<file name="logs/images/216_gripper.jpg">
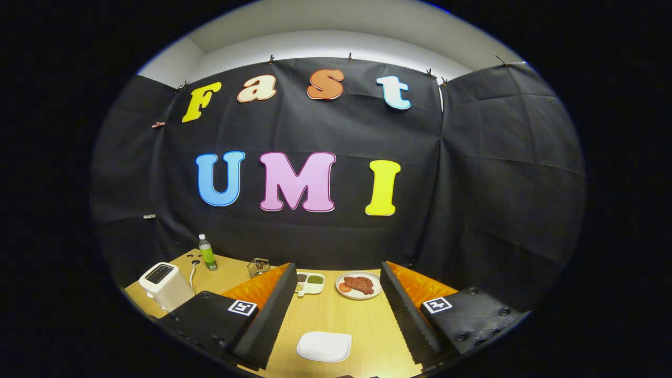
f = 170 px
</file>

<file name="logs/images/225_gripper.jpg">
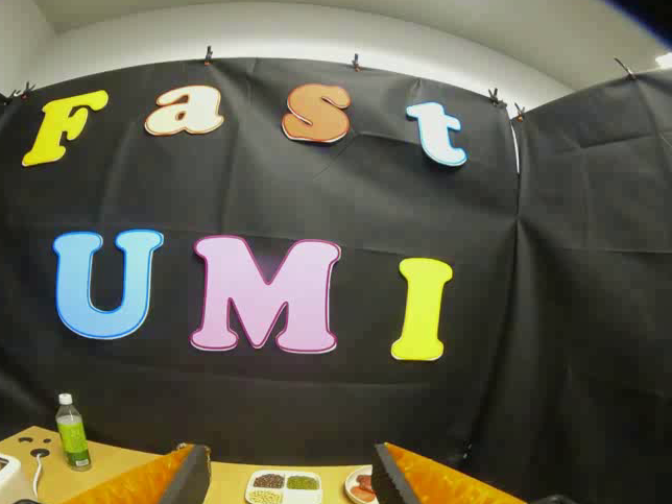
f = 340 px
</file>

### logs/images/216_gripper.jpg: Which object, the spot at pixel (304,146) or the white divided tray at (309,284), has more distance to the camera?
the spot at pixel (304,146)

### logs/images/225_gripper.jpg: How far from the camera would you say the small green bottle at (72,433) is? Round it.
about 0.45 metres

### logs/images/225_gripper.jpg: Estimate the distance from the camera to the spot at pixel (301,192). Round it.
about 0.89 metres

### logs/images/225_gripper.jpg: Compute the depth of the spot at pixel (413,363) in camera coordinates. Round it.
about 0.87 metres

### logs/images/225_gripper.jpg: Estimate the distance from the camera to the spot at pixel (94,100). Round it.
about 0.81 metres

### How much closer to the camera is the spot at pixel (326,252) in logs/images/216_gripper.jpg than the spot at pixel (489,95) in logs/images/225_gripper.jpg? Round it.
0.36 metres

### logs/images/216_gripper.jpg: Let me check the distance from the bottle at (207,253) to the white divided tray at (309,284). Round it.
about 0.50 metres

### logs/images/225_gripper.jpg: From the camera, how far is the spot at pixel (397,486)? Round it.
about 0.09 metres

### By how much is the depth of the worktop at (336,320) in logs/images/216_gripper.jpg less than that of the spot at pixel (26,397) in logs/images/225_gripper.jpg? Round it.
0.17 metres

